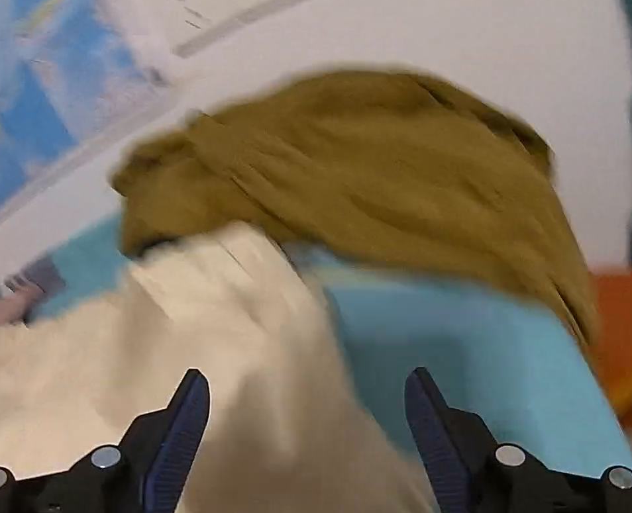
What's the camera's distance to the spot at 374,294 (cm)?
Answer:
About 24.9 cm.
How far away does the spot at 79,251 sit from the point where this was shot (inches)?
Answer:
Around 21.3 in.
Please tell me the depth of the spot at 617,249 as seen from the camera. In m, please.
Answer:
Depth: 0.628 m.
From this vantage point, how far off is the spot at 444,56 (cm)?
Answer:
45.5 cm, roughly.
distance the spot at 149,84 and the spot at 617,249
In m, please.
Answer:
About 0.828 m.
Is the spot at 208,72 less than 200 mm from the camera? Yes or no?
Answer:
no
